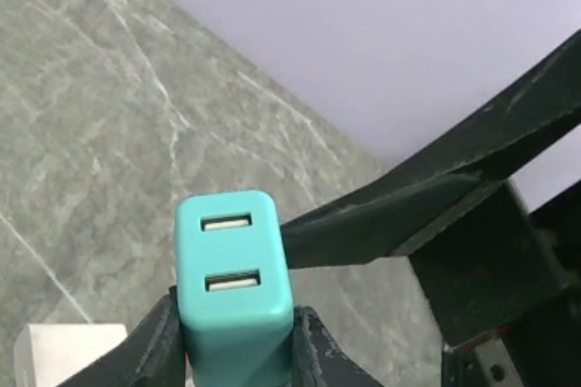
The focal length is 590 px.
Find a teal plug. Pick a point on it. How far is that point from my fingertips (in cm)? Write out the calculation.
Where the fingertips would meet: at (243, 315), depth: about 14.9 cm
Teal plug: at (234, 292), depth: about 13.0 cm
Forward = object depth - fingertip depth = 13.0 - 14.9 = -1.9 cm
Right of the fingertips: about -0.1 cm
Down from the fingertips: about -0.7 cm
Total distance = sqrt(forward^2 + right^2 + down^2) = sqrt((-1.9)^2 + (-0.1)^2 + (-0.7)^2) = 2.0 cm
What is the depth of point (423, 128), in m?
0.717
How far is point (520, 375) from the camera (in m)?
0.197
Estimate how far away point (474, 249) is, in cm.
20.4
